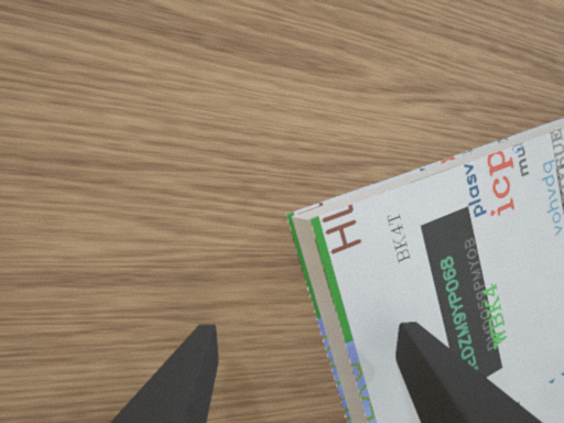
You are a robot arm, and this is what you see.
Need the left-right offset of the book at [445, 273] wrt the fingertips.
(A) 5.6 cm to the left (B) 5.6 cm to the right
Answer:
B
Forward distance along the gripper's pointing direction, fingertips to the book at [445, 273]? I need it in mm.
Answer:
18 mm
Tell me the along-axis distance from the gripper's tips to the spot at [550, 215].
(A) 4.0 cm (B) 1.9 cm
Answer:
A
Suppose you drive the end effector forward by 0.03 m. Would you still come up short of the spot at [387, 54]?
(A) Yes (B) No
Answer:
A
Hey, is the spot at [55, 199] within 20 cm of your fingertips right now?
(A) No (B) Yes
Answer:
B
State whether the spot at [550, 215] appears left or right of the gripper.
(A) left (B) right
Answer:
B
